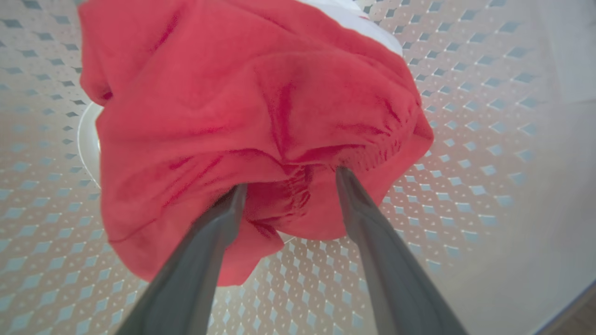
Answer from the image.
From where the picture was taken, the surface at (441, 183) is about 0.161 m away.
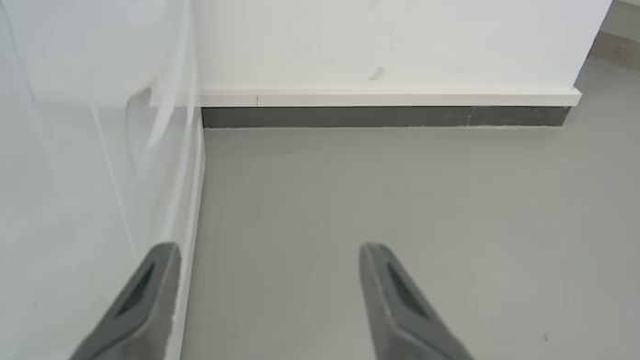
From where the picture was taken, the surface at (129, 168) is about 0.296 m away.
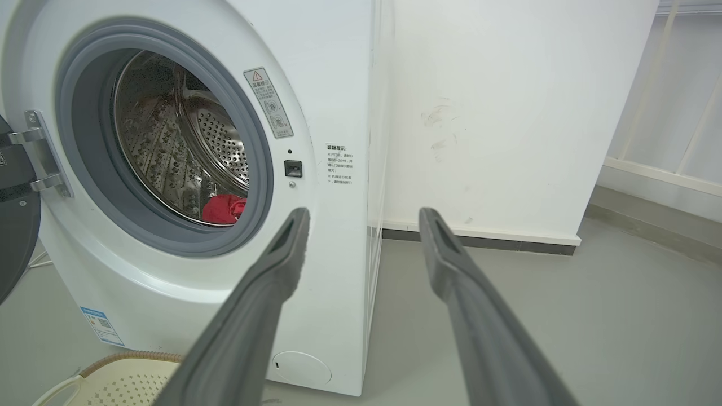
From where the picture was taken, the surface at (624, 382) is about 0.567 m away.
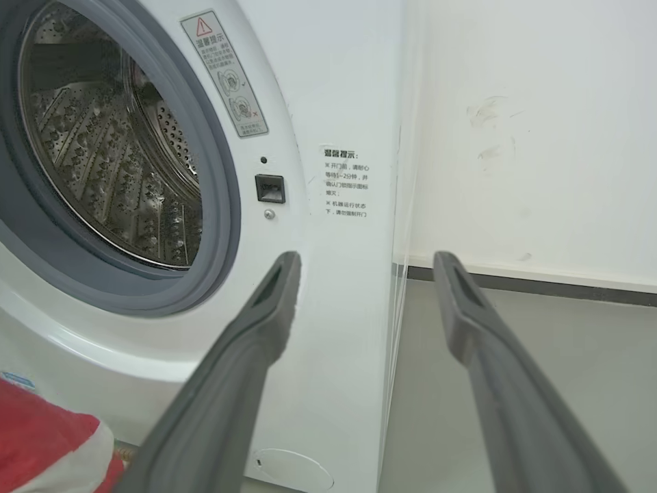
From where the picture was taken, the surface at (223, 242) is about 0.312 m away.
